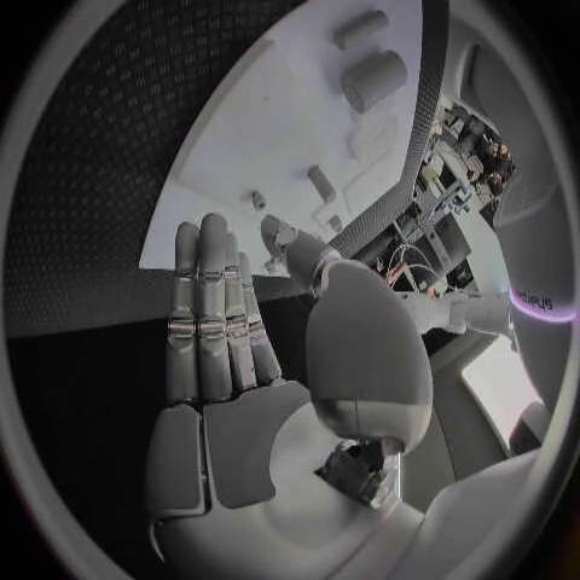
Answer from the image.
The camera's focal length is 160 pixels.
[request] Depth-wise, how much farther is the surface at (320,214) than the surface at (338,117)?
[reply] roughly 152 mm
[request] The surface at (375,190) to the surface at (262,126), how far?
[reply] roughly 303 mm
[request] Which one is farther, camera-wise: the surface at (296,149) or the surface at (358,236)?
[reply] the surface at (358,236)
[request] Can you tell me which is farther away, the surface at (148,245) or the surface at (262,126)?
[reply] the surface at (148,245)
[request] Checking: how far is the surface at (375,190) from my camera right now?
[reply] roughly 307 mm
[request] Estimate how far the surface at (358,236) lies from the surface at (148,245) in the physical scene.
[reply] roughly 587 mm
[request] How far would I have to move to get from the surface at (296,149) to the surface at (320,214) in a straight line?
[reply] roughly 148 mm
